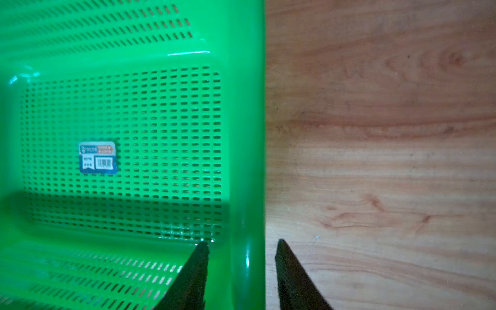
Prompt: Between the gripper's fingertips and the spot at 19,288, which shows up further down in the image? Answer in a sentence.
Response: In the image, the spot at 19,288 appears further down.

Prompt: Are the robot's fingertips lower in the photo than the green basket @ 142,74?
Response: Yes.

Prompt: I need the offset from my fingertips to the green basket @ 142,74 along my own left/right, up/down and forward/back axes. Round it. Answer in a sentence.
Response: Move 11 centimetres to the left, 7 centimetres up and 14 centimetres forward.

